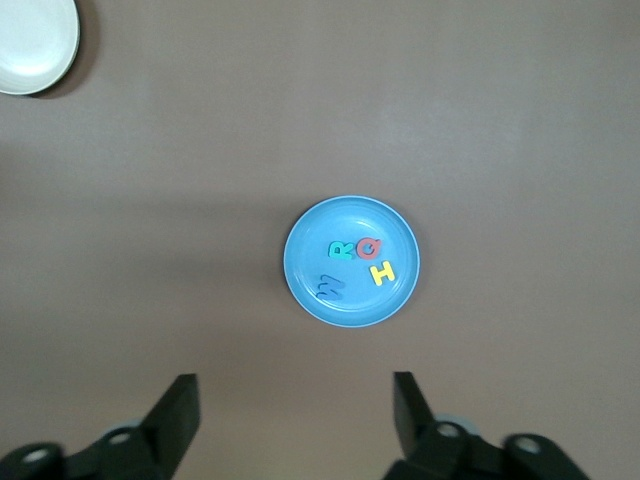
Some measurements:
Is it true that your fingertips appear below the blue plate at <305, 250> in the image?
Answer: yes
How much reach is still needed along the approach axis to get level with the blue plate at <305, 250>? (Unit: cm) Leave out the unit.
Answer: 42.1
